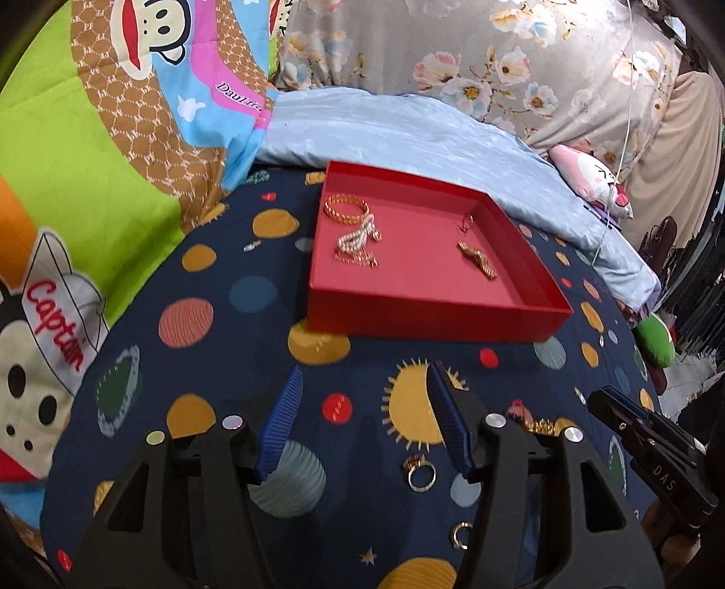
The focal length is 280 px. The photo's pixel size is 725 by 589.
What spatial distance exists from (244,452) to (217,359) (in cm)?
13.2

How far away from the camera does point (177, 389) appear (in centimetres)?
15.0

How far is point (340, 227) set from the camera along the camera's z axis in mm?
309

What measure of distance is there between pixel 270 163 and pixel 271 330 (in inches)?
12.49

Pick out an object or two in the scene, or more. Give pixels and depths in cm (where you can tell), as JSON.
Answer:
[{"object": "gold bangle", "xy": [346, 210]}, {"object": "pearl bracelet", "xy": [359, 237]}, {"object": "cartoon blanket", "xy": [91, 181]}, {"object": "small hoop", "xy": [461, 535]}, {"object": "red tray", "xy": [434, 317], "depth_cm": 19.8}, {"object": "light blue quilt", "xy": [407, 140], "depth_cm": 54.0}]

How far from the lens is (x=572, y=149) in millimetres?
852

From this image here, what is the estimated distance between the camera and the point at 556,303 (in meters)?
0.234

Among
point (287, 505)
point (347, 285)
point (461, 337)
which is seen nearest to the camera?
point (287, 505)

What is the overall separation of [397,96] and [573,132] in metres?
0.821

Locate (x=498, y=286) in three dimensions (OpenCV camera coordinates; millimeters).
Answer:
(157, -10, 297)

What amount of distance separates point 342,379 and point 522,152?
123.1cm

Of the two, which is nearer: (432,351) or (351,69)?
(432,351)

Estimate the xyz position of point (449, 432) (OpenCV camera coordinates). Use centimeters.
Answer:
(2.8, 4.5, 8.0)

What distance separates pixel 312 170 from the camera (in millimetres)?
410

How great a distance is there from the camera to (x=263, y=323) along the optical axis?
0.204m

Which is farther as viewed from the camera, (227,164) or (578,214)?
(578,214)

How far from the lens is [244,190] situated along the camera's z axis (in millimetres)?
340

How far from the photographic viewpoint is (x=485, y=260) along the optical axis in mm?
309
